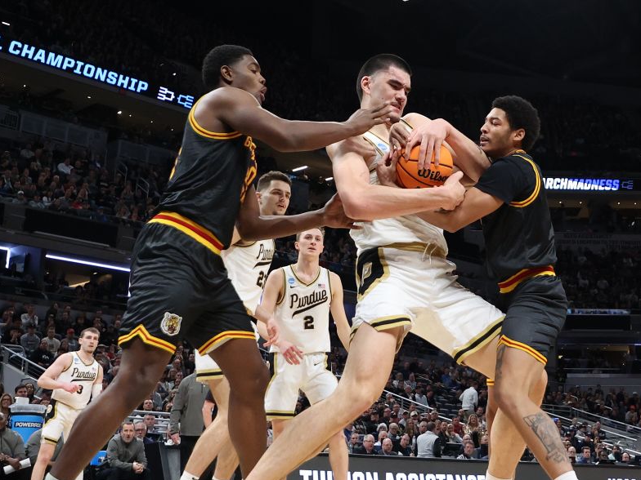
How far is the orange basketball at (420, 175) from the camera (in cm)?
407.0
